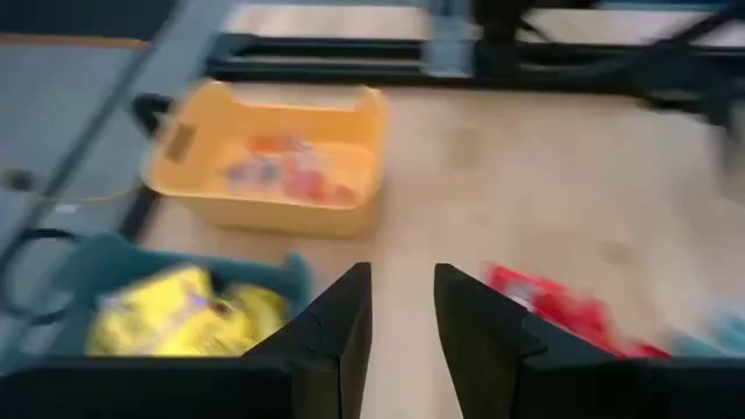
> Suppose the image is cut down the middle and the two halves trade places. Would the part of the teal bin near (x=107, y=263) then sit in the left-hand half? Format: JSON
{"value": "no"}
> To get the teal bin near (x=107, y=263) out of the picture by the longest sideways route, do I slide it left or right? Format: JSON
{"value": "right"}
